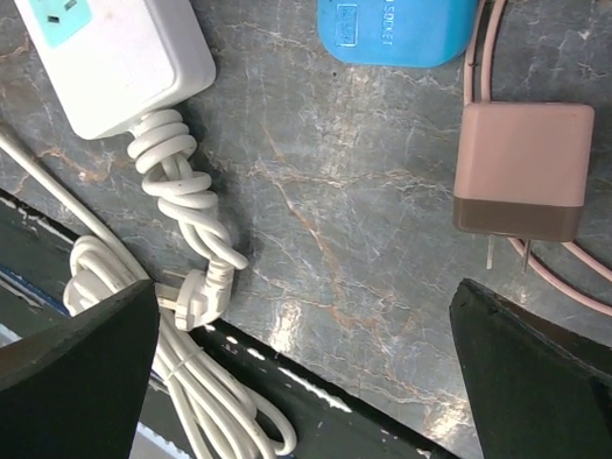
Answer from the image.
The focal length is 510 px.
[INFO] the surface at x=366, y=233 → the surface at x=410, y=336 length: 5.4 centimeters
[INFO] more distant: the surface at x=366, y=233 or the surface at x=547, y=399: the surface at x=366, y=233
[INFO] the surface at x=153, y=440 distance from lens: 36.1 centimeters
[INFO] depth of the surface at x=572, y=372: 8.1 centimeters
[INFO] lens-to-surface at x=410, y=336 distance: 23.8 centimeters
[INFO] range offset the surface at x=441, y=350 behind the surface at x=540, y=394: 14.0 centimeters
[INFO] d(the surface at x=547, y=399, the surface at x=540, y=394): 0.3 centimeters
